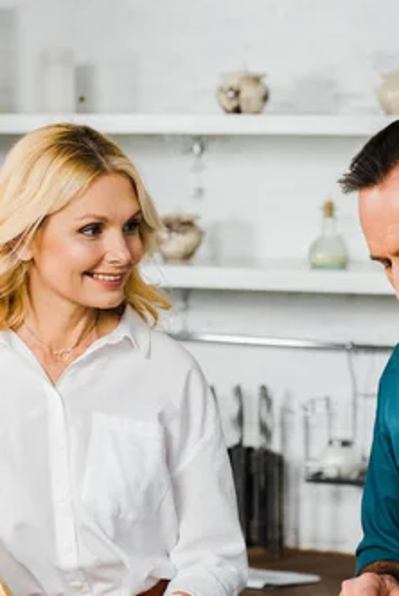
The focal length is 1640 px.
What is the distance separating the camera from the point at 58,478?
2887mm

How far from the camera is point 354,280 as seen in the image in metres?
4.44

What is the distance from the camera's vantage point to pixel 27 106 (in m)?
5.07

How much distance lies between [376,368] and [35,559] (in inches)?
83.2

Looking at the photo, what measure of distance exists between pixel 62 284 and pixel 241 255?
201 centimetres

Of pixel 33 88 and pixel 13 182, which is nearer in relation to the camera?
pixel 13 182

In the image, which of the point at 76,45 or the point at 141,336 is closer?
the point at 141,336

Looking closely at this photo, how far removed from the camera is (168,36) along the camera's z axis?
16.1ft

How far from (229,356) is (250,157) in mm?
599

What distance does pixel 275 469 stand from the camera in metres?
4.73

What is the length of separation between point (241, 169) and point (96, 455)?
212cm

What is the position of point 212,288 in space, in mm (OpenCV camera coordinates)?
(39, -28, 4699)

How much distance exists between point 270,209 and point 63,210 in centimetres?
203

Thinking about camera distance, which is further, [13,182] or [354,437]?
[354,437]

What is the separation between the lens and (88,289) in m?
2.89

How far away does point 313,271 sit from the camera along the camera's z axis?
177 inches

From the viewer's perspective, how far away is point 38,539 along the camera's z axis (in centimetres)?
285

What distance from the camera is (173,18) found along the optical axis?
193 inches

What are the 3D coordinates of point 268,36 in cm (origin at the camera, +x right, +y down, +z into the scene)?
(20, -77, 482)

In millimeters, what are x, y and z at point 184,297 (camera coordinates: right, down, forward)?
(-46, -3, 4947)

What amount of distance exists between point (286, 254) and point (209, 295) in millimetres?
271
